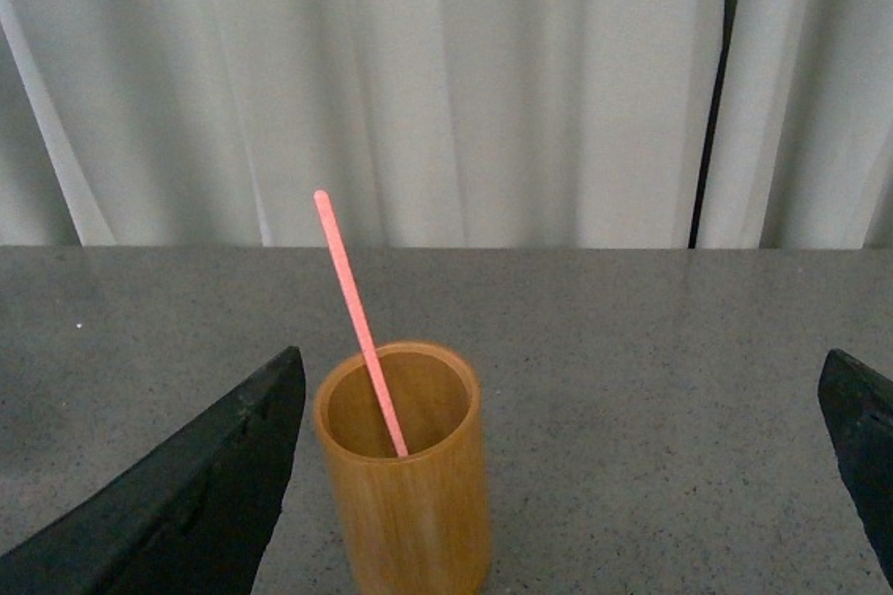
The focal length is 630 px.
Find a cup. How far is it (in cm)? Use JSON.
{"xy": [411, 512], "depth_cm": 26.9}
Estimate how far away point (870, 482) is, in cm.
8.7
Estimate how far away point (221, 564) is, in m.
0.076
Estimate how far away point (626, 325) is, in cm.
53.6
